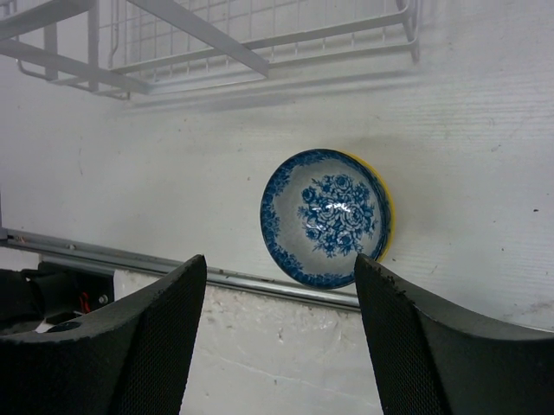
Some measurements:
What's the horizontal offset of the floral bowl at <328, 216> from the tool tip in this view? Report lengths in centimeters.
4.3 centimeters right
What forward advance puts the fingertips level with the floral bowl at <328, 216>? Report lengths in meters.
0.123 meters
